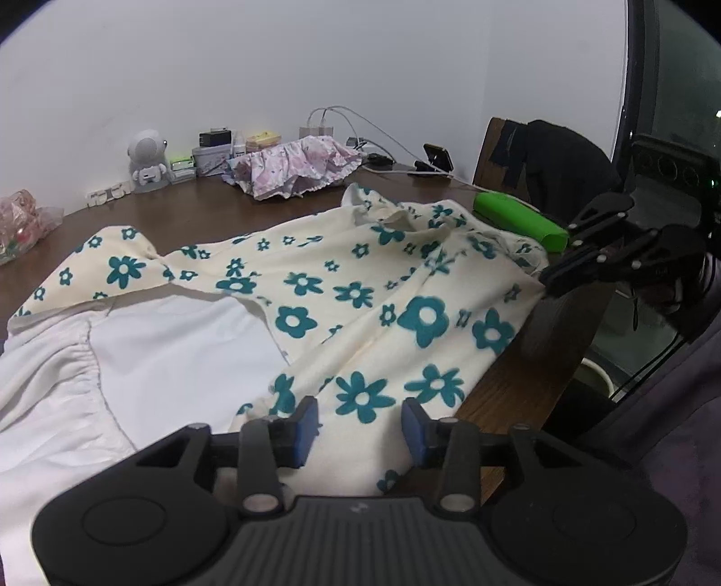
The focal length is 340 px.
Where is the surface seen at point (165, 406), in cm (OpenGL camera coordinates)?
(-10.9, -4.6, -16.0)

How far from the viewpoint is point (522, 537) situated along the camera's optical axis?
0.048 meters

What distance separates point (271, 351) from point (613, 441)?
0.918 ft

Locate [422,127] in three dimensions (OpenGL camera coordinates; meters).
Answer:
(0.214, 0.691, -1.012)

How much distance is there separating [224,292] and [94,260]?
0.119 metres

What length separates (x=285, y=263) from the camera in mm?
277

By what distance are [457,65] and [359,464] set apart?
1.349 m

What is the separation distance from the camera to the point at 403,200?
1.627 feet

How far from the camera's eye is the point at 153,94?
19.09 inches

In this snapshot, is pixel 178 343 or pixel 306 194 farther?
pixel 306 194

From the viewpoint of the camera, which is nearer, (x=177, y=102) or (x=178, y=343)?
(x=178, y=343)

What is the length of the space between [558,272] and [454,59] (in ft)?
3.914

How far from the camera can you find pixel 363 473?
0.441ft

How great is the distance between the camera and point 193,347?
0.196m

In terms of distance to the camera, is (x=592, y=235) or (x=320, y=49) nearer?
(x=592, y=235)

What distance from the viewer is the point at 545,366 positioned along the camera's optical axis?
0.711 ft

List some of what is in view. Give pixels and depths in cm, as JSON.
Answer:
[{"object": "chair", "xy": [489, 169], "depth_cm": 97.1}, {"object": "green roll", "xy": [518, 219], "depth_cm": 41.5}, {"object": "pink frilly garment", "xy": [297, 165], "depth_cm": 44.2}, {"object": "brown table", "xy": [193, 217], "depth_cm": 41.2}]

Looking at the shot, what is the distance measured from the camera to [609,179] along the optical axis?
0.675m
